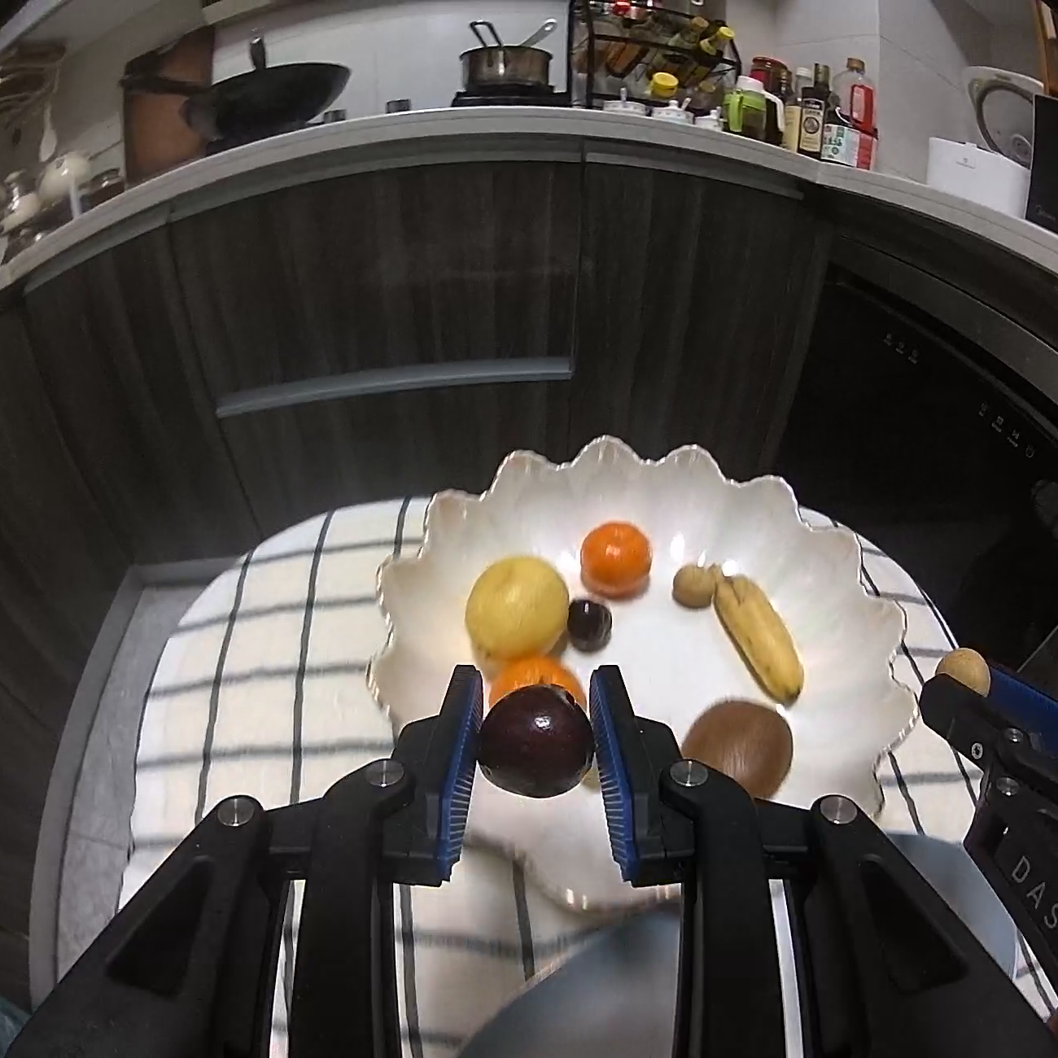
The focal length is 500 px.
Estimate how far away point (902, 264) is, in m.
0.443
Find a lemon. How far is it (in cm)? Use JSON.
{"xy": [518, 607], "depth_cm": 24.9}
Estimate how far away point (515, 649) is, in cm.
24.7
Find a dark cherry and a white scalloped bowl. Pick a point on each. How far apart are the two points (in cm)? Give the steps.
Dark cherry: pixel (588, 625), depth ≈ 27.8 cm
White scalloped bowl: pixel (827, 570), depth ≈ 27.9 cm
Difference in the image plane ≈ 15.7 cm
Depth difference = 27.9 - 27.8 = 0.1 cm
Distance = sqrt(difference in the image plane^2 + depth difference^2) = sqrt(15.7^2 + 0.1^2) = 15.7 cm
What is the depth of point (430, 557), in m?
0.276
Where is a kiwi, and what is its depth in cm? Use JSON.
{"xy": [739, 745], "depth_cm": 19.3}
